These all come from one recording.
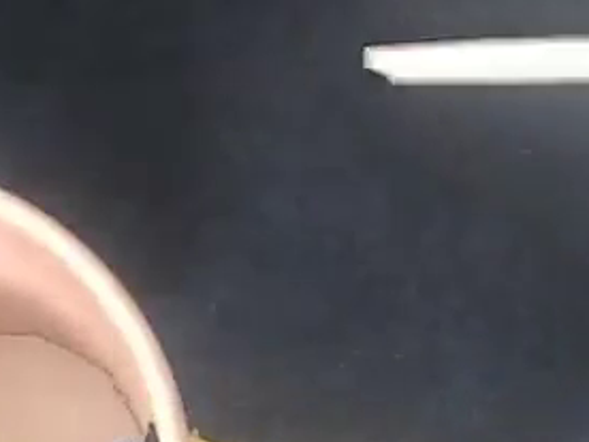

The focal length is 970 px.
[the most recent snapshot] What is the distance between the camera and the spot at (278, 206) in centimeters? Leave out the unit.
22.5
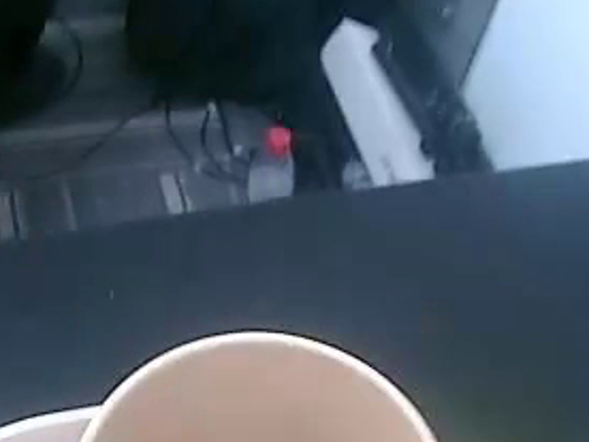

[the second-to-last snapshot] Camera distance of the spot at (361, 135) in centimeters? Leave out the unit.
21.9
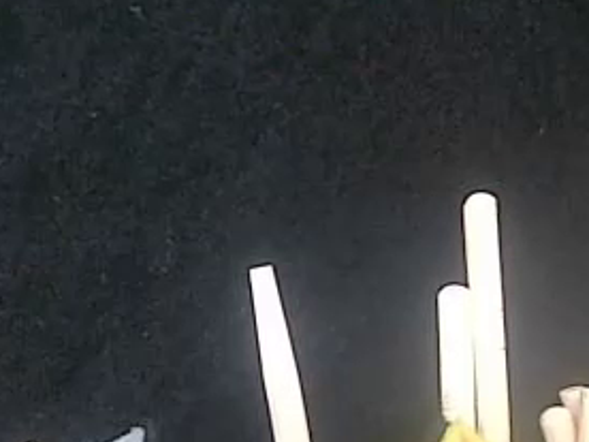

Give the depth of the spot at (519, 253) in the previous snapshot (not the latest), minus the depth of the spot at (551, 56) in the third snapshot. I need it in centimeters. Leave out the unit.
29.3
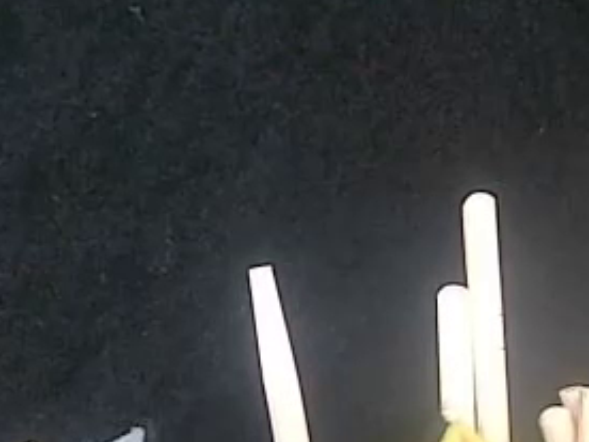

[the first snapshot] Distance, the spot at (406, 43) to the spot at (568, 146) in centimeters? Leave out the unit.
4.2
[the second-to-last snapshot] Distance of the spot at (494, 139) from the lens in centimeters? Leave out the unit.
17.3
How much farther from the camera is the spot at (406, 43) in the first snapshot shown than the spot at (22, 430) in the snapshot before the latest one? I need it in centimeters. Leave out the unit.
5.9
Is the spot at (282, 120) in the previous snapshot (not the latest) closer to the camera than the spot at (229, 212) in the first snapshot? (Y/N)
Y
